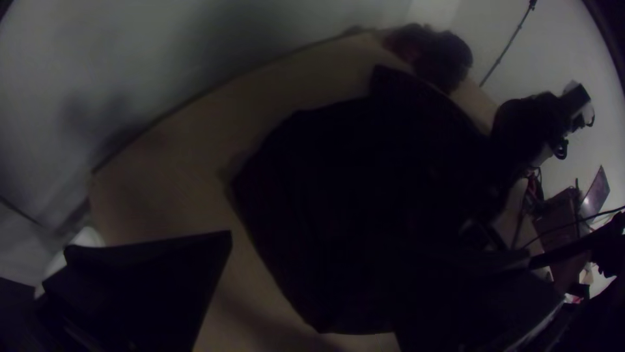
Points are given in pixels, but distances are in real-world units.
**Question:** Any idea how far point (x=344, y=342) is from point (x=165, y=135)?
**Answer:** 51.4 cm

**Question:** Kindly provide the distance between point (x=248, y=36) and point (x=340, y=98).
**Answer:** 33.3 cm

**Question:** Please report the distance between the lens and point (x=340, y=98).
**Answer:** 48.1 cm

**Question:** From the camera, how far is point (x=165, y=135)?
**Answer:** 41.4 cm

**Question:** distance camera point (x=359, y=324)
**Answer:** 27.7 cm

**Question:** I'd like the distance from the camera to point (x=235, y=188).
**Answer:** 35.1 cm

